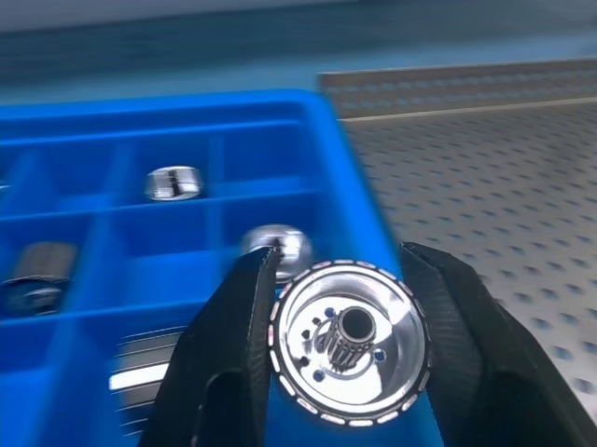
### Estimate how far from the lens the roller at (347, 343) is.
8.0 centimeters

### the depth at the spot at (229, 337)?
6.6 centimeters

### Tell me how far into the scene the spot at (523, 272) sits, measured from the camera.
20.8 centimeters

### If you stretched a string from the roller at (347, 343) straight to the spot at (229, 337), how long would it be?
2.8 centimeters

